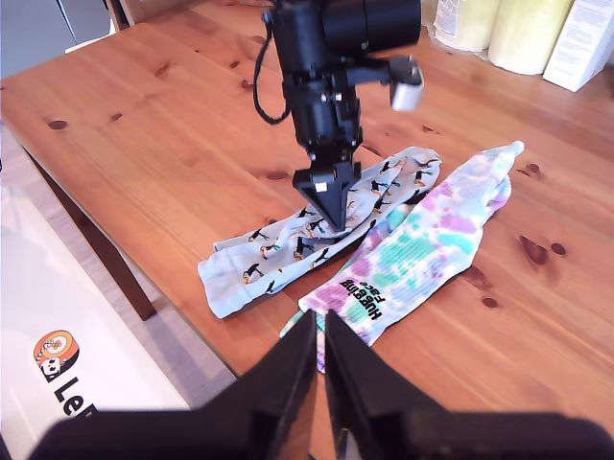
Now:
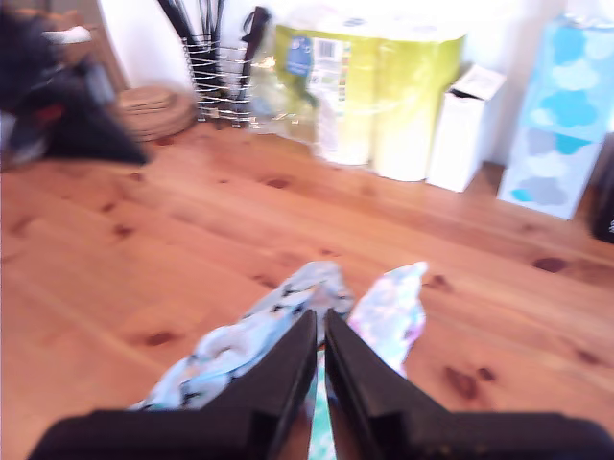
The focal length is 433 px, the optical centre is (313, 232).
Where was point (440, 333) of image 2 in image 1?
[523, 210]
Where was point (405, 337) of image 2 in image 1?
[490, 205]
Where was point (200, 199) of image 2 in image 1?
hidden
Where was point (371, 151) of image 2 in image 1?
[489, 39]
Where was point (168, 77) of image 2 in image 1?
out of view
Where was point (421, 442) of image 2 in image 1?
on the gripper
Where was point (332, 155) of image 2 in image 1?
[448, 39]
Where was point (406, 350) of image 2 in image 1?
[487, 215]
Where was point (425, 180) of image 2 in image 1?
[541, 75]
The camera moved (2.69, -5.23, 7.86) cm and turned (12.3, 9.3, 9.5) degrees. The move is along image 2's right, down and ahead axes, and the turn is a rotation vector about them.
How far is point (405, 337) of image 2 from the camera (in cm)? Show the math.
Match in image 1: (490, 205)
Lens distortion: small
Corrected for the turn = (490, 205) rotated by (-12.3, -9.3, -9.5) degrees = (414, 275)
Disparity in y = 275 - 337 = -62 px
Pixels from centre = 275 - 232 = 43 px
Depth = (focal length * move down - pixels from centre * move ahead) / disparity = (433 * (-5.23) - 43 * 7.86) / (-62) = (-2264.59 - 337.98) / (-62) = -2602.57 / (-62) = 42.0 cm
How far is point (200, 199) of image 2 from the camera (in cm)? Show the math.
Match in image 1: hidden, so can't triangulate
Depth by eye ~ 67.6 cm
